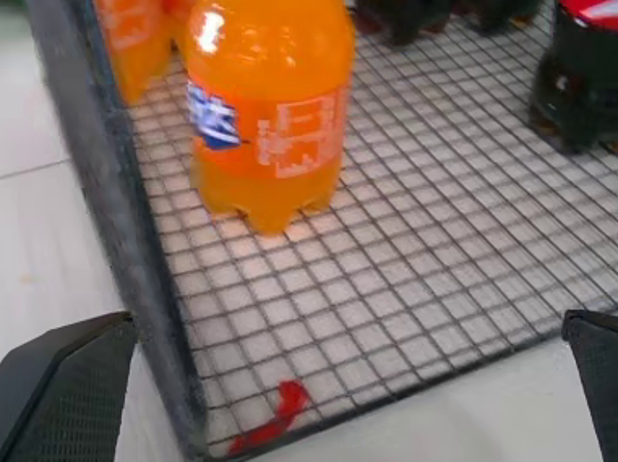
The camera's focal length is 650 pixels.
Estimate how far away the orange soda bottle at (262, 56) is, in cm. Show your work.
Physical size ≈ 5.9 cm
Edges: (183, 55), (352, 59)
Size in pixels = √((352 − 183)² + (59 − 55)²) = 169 px
Distance from the camera = focal length × physical size / size in pixels = 650 × 5.9 / 169 = 22.7 cm
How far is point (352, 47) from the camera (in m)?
0.230
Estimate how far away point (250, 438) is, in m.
0.206
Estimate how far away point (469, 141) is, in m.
0.324
